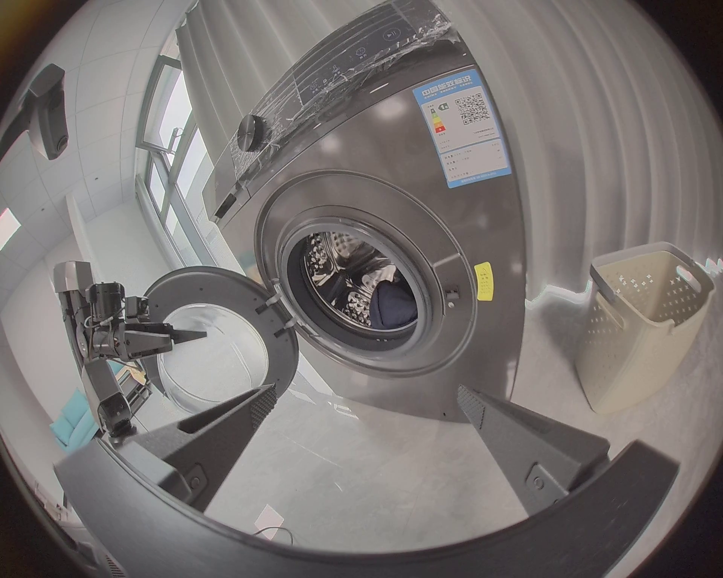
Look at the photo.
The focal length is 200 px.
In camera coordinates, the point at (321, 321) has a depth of 481 millimetres.
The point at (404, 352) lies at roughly 376 millimetres from the camera.
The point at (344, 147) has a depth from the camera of 199 millimetres.
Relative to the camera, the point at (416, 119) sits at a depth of 153 millimetres.
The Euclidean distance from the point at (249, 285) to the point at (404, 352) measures 372 millimetres.
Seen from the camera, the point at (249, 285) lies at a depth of 410 millimetres.
